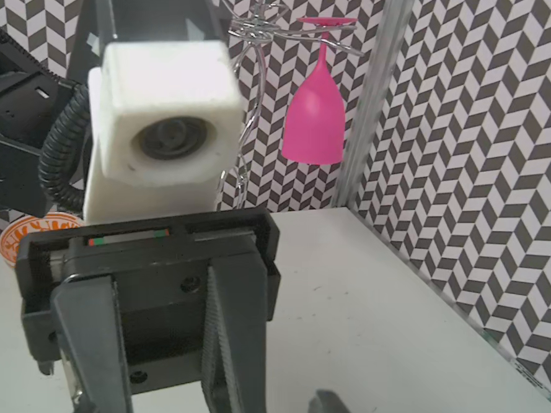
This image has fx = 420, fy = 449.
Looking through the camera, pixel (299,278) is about 69 cm away.
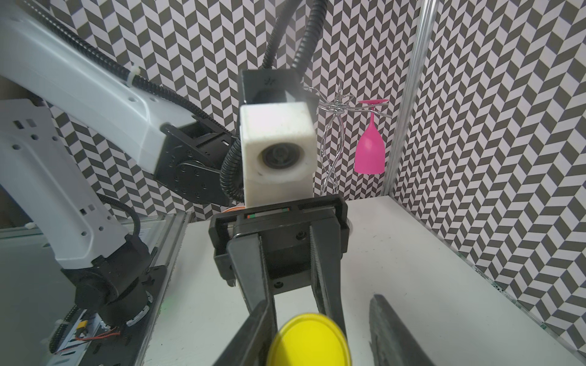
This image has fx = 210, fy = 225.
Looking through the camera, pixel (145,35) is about 46 cm away.
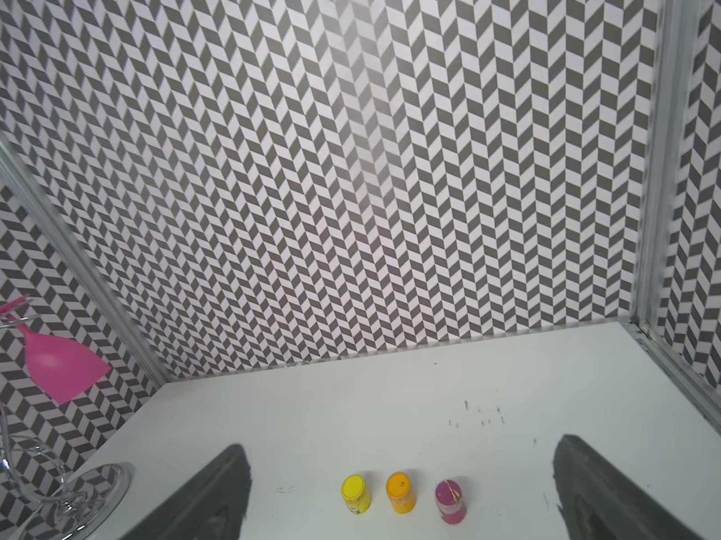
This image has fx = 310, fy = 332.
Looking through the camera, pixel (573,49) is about 42 cm away.
